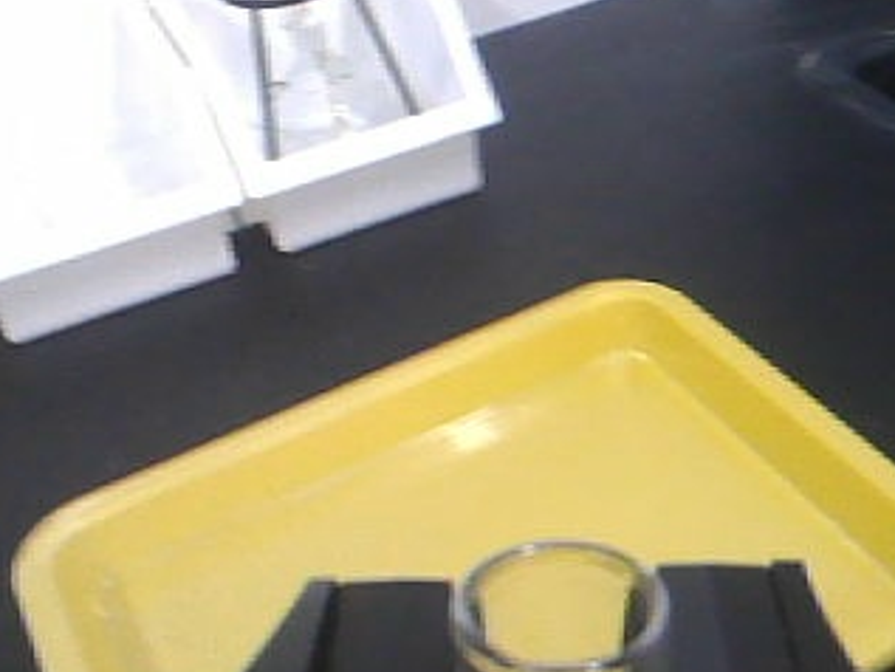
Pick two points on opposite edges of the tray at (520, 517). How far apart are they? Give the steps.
Real size ~ 35.5 cm
Edges: (22, 612), (874, 451)
Apparent size = sqrt((874 - 22)**2 + (612 - 451)**2) = 867 px
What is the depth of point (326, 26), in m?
0.857
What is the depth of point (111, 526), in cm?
60.8
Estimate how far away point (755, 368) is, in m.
0.629
